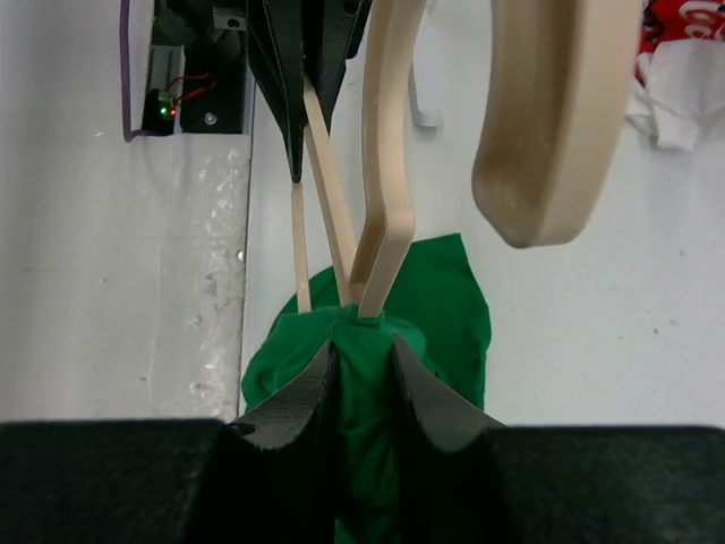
Operator: Give me the range from the camera to the surface at (x=92, y=82). Give it in millimeters. Just the number.
Robot: 516
Operator: Say how far the surface at (x=255, y=268) is from the surface at (x=221, y=185). Give it in millimeters. Just the number.
Robot: 104
Operator: For this image, is the surface at (x=9, y=194) less than 240 mm away from the camera? Answer yes or no.
Robot: no
